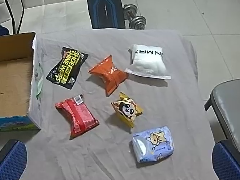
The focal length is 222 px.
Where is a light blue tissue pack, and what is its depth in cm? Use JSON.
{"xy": [153, 144], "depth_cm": 51.8}
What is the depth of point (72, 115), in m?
0.547
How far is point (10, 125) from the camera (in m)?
0.494
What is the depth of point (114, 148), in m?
0.530
